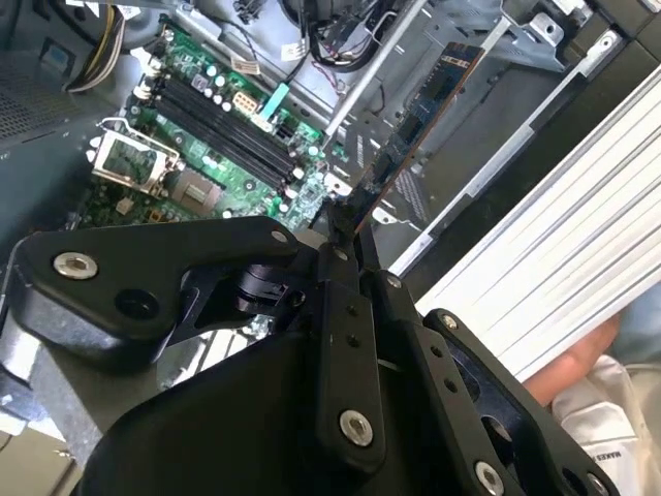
<question>Let me know the depth of pixel (98,134). (Unit: inches) No need to be exact. Just the number.</question>
<answer>14</answer>
<question>Let me know the depth of the ram at (419,115). (Unit: inches) No need to be exact. Just the number.</question>
<answer>5</answer>
<question>Let me know the depth of pixel (211,231). (Unit: inches) No need to be exact. Just the number.</question>
<answer>4</answer>
<question>Let me know the depth of pixel (541,424). (Unit: inches) No need to be exact. Just the number.</question>
<answer>3</answer>
<question>Let me know the depth of pixel (408,120). (Unit: inches) No need to be exact. Just the number.</question>
<answer>6</answer>
<question>Let me know the depth of pixel (388,127). (Unit: inches) No need to be exact. Just the number.</question>
<answer>15</answer>
